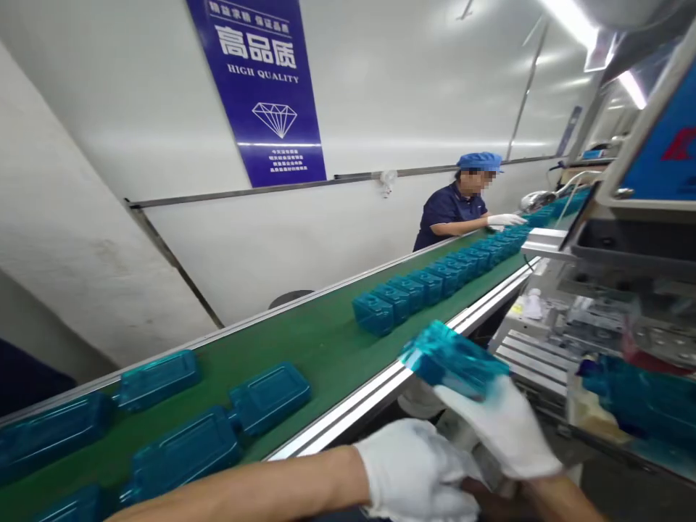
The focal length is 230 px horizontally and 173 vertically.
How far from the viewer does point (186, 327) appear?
125.5 cm

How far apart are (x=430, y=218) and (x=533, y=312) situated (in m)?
0.976

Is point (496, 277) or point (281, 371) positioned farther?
point (496, 277)

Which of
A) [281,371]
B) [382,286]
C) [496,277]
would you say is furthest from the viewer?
[496,277]

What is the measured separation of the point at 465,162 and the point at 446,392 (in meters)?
1.414

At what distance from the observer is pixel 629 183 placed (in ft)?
0.498

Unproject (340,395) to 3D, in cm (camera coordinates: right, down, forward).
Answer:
(-1.4, 34.1, 42.5)

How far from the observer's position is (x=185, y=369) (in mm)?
484

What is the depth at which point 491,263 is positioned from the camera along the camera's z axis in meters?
0.862

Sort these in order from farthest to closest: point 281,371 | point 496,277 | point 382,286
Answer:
point 496,277, point 382,286, point 281,371

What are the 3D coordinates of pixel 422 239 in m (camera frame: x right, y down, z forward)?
(0.521, -0.199, 1.562)

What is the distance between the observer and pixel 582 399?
0.298 metres

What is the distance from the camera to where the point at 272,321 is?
0.649m

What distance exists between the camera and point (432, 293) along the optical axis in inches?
25.17

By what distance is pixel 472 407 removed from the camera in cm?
25.0

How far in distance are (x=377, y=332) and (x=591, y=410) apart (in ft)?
1.181

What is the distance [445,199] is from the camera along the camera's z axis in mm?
1303

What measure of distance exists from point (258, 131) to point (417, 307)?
1341 mm

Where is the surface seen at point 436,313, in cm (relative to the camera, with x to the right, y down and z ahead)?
(25.5, 20.2, 64.6)

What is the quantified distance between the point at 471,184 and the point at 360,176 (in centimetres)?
83.1

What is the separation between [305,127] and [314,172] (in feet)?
0.990
